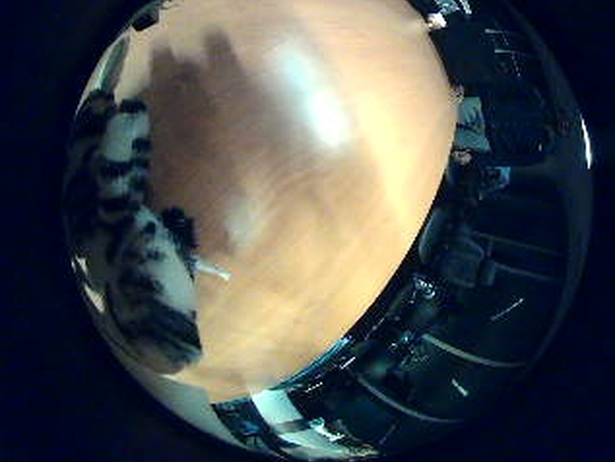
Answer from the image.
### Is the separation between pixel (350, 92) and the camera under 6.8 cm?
no

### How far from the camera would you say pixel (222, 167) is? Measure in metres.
0.080 m

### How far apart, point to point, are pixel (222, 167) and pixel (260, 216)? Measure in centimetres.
4.2 cm

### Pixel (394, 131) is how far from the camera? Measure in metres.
0.131 m

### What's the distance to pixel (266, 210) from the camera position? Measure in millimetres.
103 mm

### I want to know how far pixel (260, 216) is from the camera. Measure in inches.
4.0 in

